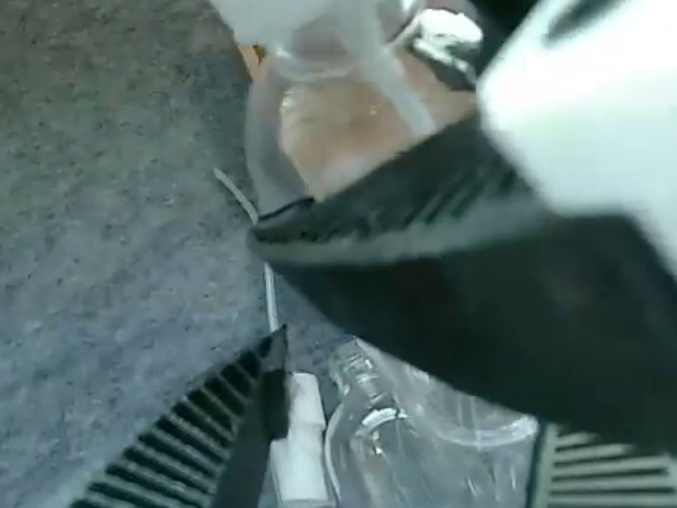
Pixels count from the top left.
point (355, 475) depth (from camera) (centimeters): 22
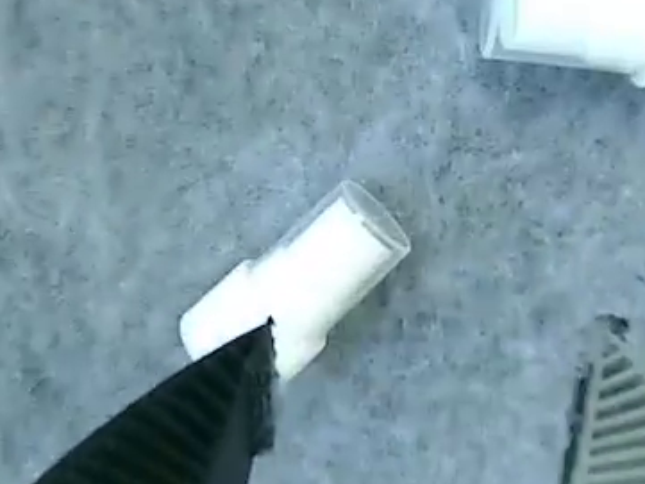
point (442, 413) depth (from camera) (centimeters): 17
